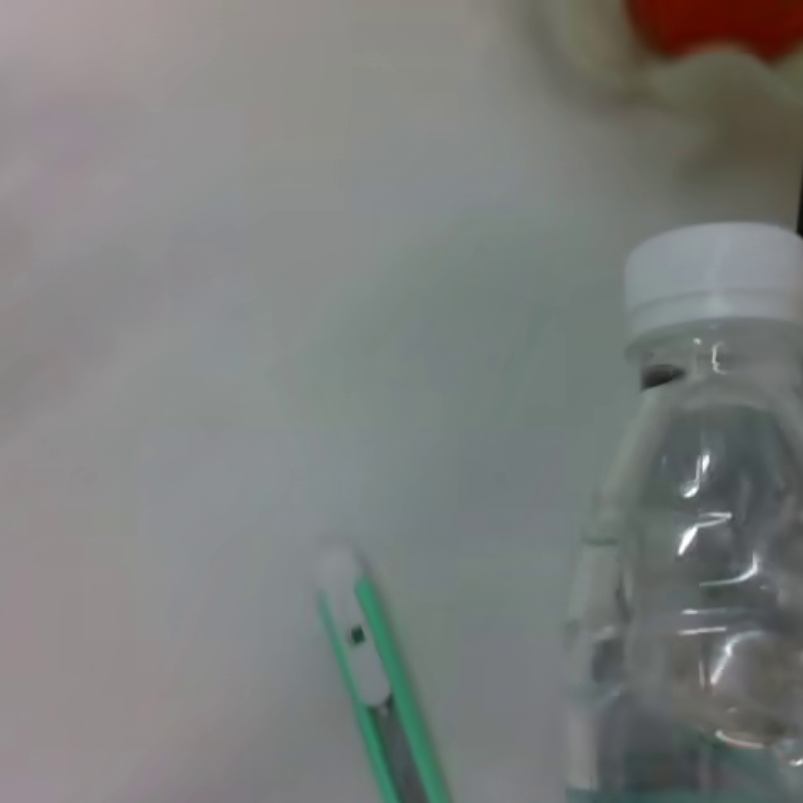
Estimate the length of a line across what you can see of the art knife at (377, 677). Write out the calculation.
Actual size ≈ 1.6 cm
Endpoints: (346, 689), (403, 669)
Size in pixels = √((403 - 346)² + (689 - 669)²) = 60 px
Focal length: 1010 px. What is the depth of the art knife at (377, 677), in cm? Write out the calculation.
Distance from the camera = focal length · actual size / size in pixels = 1010 · 1.6 / 60 = 26.9 cm
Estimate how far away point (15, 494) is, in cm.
33.9
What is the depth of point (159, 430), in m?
0.339
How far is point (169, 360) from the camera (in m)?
0.352
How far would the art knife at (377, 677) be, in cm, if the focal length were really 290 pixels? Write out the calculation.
Distance from the camera = focal length · actual size / size in pixels = 290 · 1.6 / 60 = 7.7 cm
